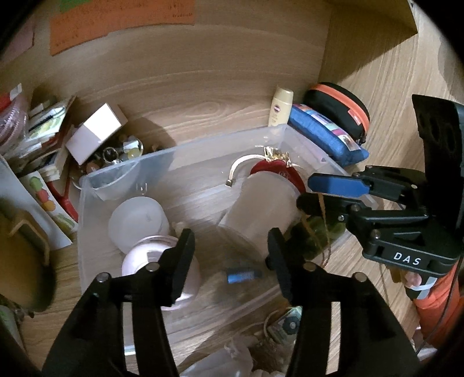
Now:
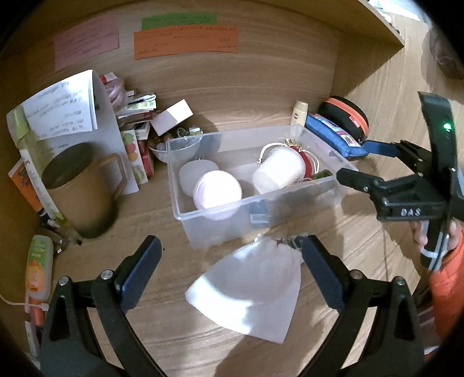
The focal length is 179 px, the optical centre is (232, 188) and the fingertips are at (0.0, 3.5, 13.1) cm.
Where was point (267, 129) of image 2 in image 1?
[238, 134]
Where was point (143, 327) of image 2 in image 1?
out of view
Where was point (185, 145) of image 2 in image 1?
[114, 177]
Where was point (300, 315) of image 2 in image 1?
out of view
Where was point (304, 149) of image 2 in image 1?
[293, 162]
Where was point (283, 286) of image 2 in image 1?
out of view
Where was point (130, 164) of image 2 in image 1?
[48, 215]
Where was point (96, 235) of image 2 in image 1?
[42, 309]
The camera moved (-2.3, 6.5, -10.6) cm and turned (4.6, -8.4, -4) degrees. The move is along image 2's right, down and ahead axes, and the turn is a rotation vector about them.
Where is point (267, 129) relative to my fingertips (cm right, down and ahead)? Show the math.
Match in image 1: (238, 134)
Lens distortion: too large to triangulate
Depth ~ 30.8 cm
Right of the camera ~ 6.4 cm
Down from the camera ~ -10.7 cm
Offset = (right, down, depth) - fingertips = (6.4, -10.7, 30.8) - (0.0, 3.5, 13.1) = (6.4, -14.2, 17.7) cm
Is that point where the fingertips would close? no
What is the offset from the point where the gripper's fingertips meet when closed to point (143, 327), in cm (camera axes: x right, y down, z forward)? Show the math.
Match in image 1: out of view, so can't triangulate
Depth ~ 12.8 cm
Right of the camera ~ -9.4 cm
Down from the camera ~ 14.7 cm
Offset = (right, down, depth) - fingertips = (-9.4, 14.7, 12.8) - (0.0, 3.5, 13.1) = (-9.4, 11.2, -0.3) cm
Is that point where the fingertips would close? no
